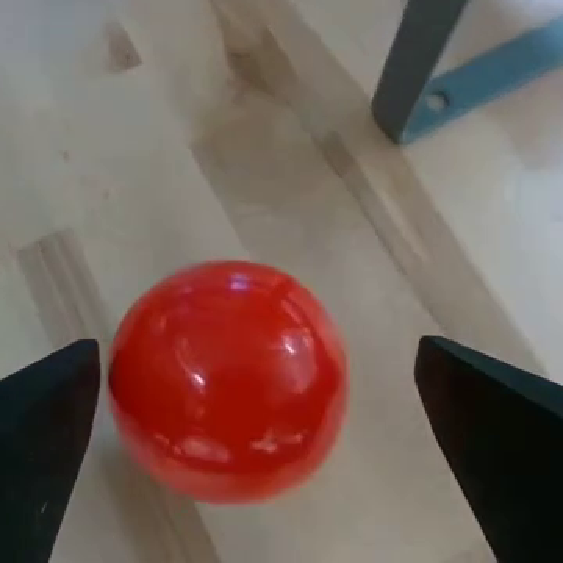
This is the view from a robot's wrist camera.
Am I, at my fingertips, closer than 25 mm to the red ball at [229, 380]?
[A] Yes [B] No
A
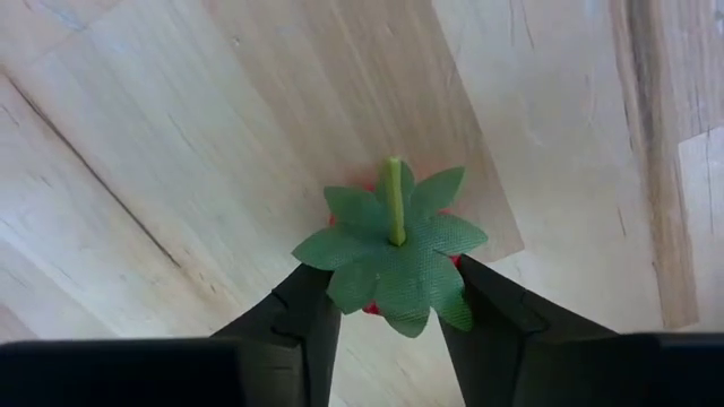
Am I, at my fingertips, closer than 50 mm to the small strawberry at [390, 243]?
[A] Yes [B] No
A
